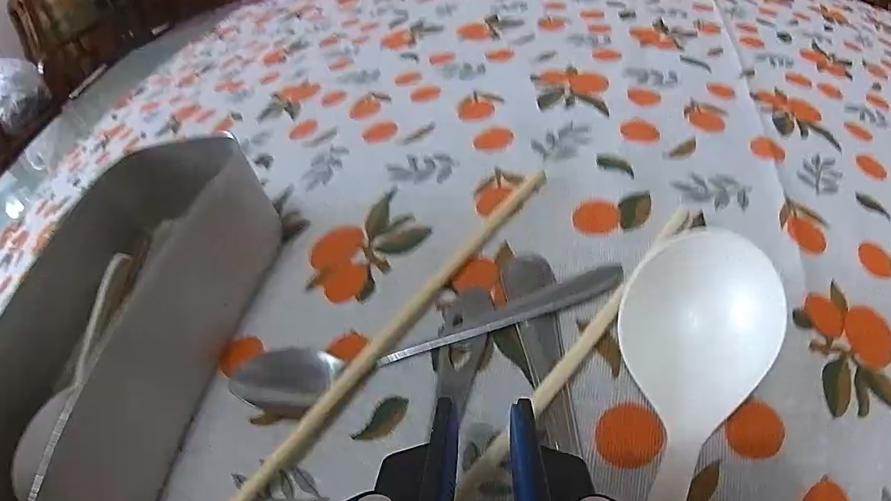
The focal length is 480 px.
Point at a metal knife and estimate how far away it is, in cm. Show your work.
Location: (592, 282)
Edge pixels: (385, 365), (623, 271)
Apparent size = sqrt((623 - 385)^2 + (365 - 271)^2) = 256 px
Physical size: about 9.4 cm
Distance from the camera = focal length * physical size / apparent size = 480 * 9.4 / 256 = 17.6 cm
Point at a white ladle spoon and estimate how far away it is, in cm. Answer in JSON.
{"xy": [701, 325], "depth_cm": 14.0}
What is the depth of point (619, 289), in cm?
17.0
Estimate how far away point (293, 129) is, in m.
0.286
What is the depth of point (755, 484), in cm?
12.0
